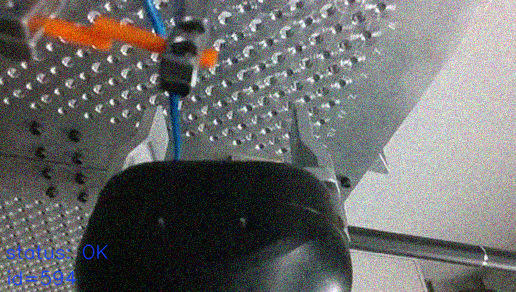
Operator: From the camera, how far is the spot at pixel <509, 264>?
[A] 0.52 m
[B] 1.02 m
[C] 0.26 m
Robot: [A]
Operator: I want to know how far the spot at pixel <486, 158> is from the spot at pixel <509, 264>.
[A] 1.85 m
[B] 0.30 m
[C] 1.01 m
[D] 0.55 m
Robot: [C]
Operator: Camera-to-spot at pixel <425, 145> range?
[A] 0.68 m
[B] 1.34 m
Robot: [B]
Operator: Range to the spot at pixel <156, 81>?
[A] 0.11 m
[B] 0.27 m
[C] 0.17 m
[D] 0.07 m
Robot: [B]
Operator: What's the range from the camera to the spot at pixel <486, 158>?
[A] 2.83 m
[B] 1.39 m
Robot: [B]
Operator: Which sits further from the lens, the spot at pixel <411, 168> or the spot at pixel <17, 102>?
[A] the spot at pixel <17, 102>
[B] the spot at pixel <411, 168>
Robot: [B]
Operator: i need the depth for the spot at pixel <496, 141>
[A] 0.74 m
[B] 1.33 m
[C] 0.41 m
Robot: [B]
